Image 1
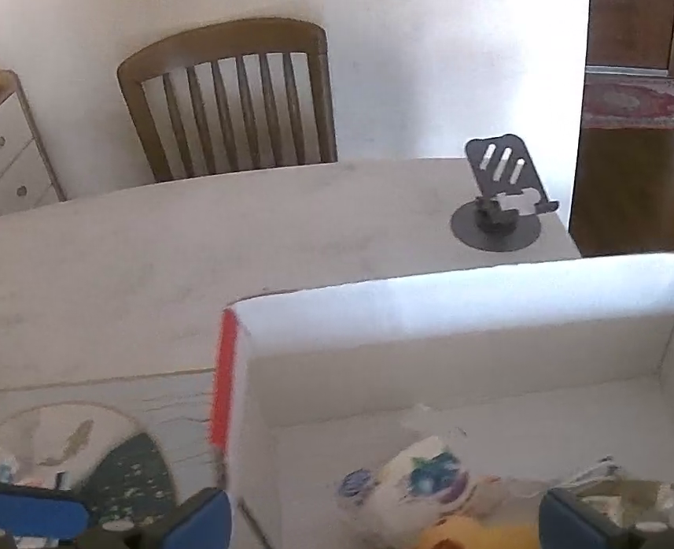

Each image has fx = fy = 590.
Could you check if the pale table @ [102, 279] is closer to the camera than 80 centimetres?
yes
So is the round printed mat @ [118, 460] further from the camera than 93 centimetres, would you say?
no
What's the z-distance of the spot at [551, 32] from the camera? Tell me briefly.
The spot at [551, 32] sits about 113.0 centimetres away.
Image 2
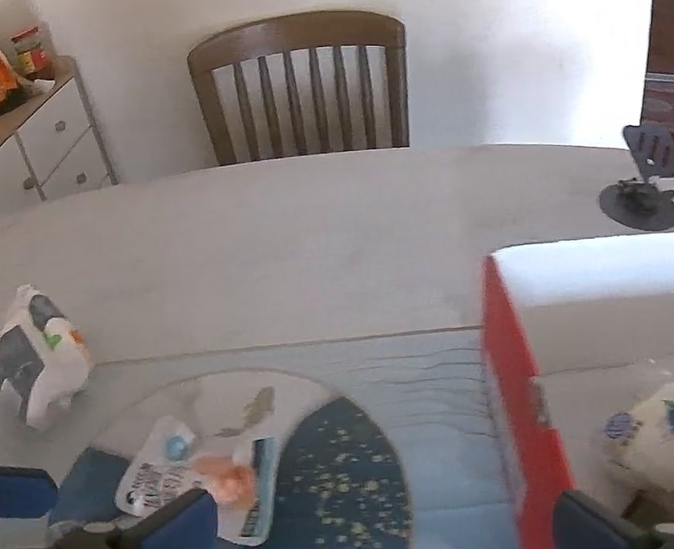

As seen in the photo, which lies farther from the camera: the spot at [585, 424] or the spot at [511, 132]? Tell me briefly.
The farther one is the spot at [511, 132].
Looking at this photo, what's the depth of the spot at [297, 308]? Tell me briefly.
That's 46.5 centimetres.
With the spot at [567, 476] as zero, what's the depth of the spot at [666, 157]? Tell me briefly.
About 26.7 centimetres.
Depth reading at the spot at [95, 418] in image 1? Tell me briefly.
Roughly 41.3 centimetres from the viewpoint.
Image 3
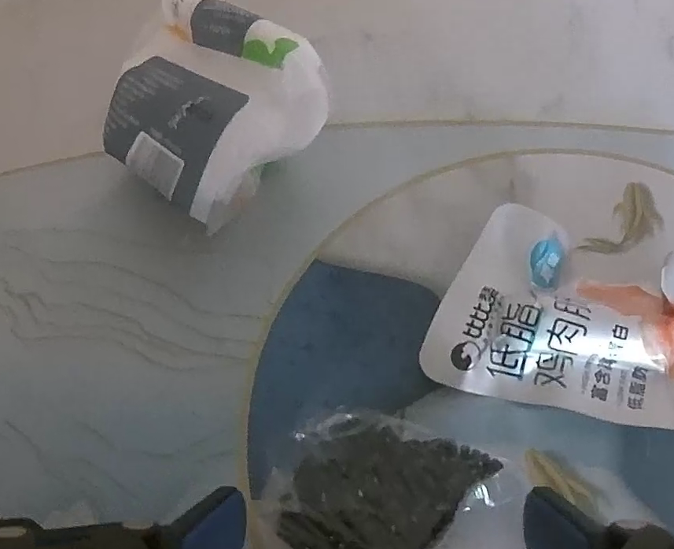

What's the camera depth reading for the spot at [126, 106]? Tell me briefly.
I'd estimate 23.7 centimetres.
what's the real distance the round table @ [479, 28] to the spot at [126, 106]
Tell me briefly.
roughly 20.6 centimetres
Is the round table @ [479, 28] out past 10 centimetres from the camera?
yes
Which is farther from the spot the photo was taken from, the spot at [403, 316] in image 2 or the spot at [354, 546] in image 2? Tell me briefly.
I think the spot at [403, 316] in image 2.
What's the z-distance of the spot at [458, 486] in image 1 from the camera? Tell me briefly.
Roughly 28.4 centimetres from the viewpoint.
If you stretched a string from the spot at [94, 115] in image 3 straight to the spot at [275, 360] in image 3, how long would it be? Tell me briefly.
approx 21.3 centimetres
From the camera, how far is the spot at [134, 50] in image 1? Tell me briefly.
Around 117.9 centimetres.
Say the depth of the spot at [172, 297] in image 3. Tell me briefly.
Looks like 22.3 centimetres.
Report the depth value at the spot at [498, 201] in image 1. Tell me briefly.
About 46.8 centimetres.
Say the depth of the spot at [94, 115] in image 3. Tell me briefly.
Estimated at 32.0 centimetres.
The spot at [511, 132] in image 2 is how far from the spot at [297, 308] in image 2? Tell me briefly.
100.0 centimetres
